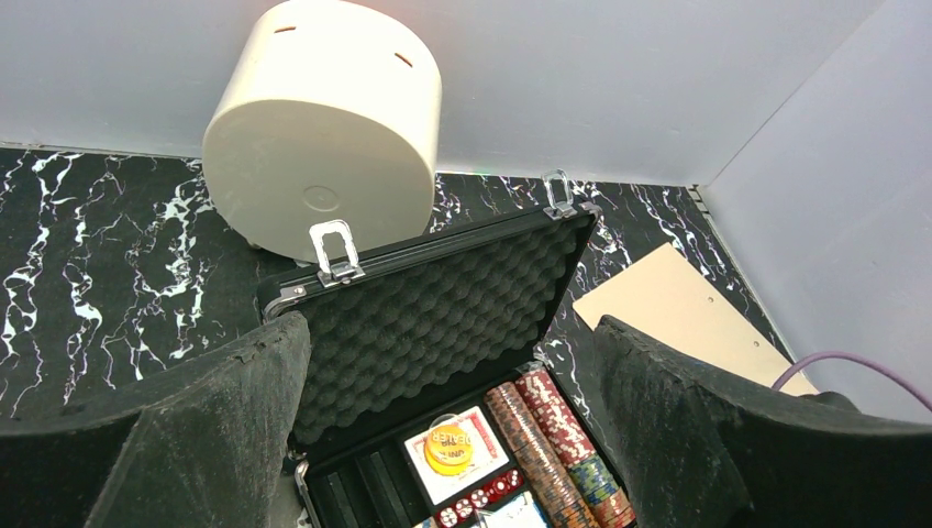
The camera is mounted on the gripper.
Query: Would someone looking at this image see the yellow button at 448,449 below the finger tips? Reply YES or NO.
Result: YES
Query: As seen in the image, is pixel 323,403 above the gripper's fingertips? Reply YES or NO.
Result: NO
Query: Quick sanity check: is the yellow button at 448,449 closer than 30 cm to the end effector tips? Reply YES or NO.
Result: NO
